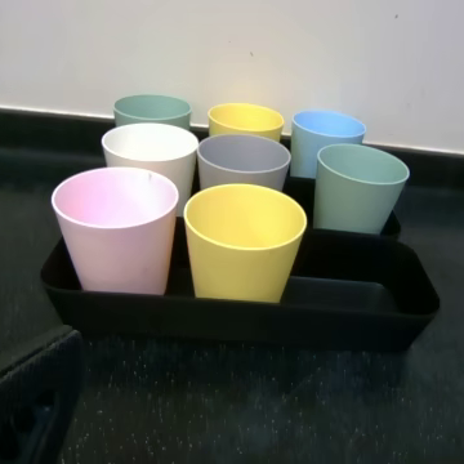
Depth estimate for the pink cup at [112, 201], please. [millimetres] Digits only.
283
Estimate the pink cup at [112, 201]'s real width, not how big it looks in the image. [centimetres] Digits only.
6.5
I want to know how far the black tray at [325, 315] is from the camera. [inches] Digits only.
10.1
